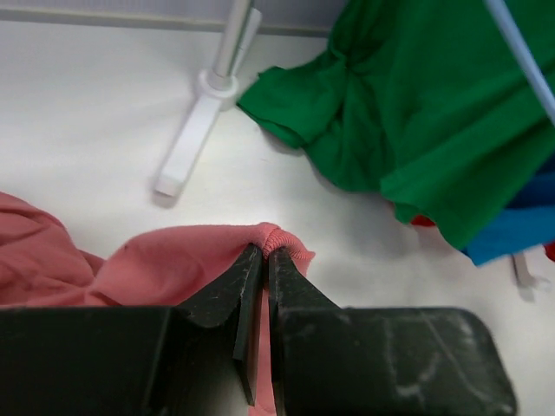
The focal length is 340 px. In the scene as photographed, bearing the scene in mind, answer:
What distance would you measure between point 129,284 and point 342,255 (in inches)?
11.05

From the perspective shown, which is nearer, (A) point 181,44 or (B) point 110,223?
(B) point 110,223

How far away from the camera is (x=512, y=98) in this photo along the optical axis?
9.45 inches

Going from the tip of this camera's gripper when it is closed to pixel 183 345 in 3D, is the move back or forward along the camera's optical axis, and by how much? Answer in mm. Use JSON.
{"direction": "back", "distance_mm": 107}

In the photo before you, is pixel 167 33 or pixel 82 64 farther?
pixel 167 33

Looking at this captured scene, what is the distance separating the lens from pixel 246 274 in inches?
4.09

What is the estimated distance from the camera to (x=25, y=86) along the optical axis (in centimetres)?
39.8

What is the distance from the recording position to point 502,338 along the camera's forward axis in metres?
0.466

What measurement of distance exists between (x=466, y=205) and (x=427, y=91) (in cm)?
13.6

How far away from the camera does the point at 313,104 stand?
477 millimetres

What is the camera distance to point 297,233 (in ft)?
1.416

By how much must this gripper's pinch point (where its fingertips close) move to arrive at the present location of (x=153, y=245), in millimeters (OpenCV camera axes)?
(-70, 3, 54)

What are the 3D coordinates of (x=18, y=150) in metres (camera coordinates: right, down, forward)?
(-0.283, -0.068, 0.363)

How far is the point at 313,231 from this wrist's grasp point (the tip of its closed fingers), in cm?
29.6

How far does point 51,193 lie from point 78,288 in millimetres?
124

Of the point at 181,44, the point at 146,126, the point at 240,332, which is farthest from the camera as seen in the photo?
the point at 181,44

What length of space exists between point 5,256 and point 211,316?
1.009 feet

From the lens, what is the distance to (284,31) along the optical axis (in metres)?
0.602

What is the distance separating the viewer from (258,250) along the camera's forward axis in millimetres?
132

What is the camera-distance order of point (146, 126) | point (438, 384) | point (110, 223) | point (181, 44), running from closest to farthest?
point (438, 384) < point (110, 223) < point (146, 126) < point (181, 44)

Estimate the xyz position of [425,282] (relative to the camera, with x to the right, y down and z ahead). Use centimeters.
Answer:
(20.0, 9.5, 46.4)

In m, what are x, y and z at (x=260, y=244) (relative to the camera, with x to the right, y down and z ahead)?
(-0.008, 0.013, 0.139)

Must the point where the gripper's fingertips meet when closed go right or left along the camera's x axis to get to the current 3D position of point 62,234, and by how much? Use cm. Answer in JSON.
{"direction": "left", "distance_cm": 19.8}

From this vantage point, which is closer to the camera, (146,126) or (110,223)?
(110,223)

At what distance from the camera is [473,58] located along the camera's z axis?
11.94 inches

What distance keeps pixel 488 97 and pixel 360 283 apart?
252mm

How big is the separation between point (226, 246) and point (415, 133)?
255 millimetres
